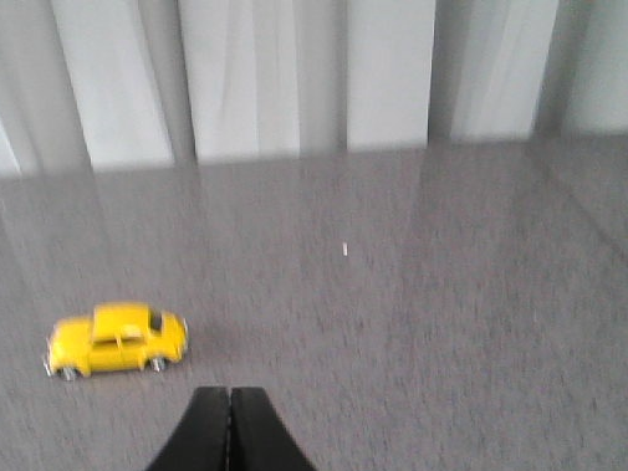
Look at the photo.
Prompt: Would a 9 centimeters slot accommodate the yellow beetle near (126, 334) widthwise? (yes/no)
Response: yes

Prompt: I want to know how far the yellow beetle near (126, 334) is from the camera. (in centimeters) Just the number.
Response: 46.3

